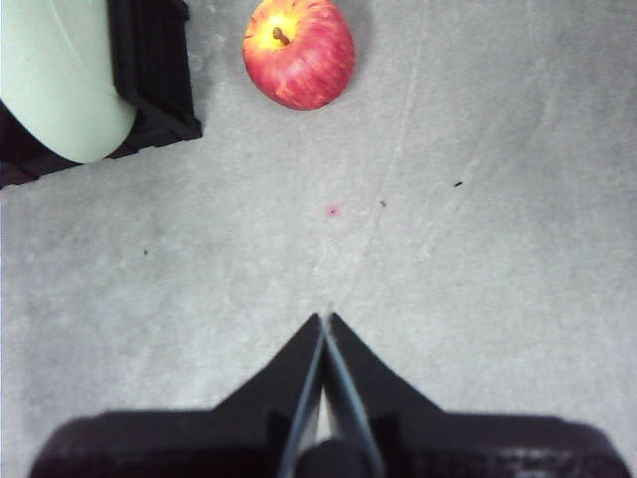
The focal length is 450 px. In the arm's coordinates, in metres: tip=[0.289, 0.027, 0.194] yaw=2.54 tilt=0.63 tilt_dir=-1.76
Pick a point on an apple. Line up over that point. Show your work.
Apple: pixel (297, 40)
Going straight down, the gripper lands at: (396, 328)
Offset right in the image ≈ -0.050 m
Offset up in the image ≈ 0.173 m
Image right, in the arm's axes = (cos(yaw), sin(yaw)) = (cos(2.54), sin(2.54)) = (-0.824, 0.566)
Image up, in the arm's axes = (-sin(yaw), cos(yaw)) = (-0.566, -0.824)
Move = offset right × image right + offset up × image up = -0.050 × (-0.824, 0.566) + 0.173 × (-0.566, -0.824) = (-0.057, -0.171) m
Target = tip + move = (0.289, 0.027) + (-0.057, -0.171) = (0.232, -0.144) m
Length of the move = √((-0.057)² + (-0.171)²) = 0.180 m
Lined up already (within 0.02 m)? 0.180 ≥ 0.02, so no
